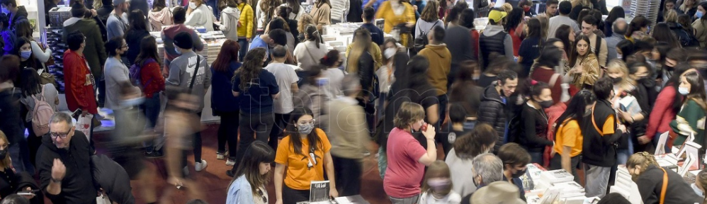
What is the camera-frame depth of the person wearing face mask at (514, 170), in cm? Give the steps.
Edge pixels: (526, 149), (520, 198)
Actual size parallel to the image plane: about 29.6 cm
Size in pixels = sqrt((526 - 520)^2 + (198 - 149)^2) = 49 px
Focal length: about 760 px
Depth = focal length * actual size / size in pixels = 760 * 29.6 / 49 = 459.1 cm
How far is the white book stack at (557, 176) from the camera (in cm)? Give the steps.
Edge pixels: (541, 179), (573, 175)
Actual size parallel to the image plane: about 23.1 cm
Size in pixels = sqrt((573 - 541)^2 + (179 - 175)^2) = 32 px
Depth = focal length * actual size / size in pixels = 760 * 23.1 / 32 = 548.6 cm
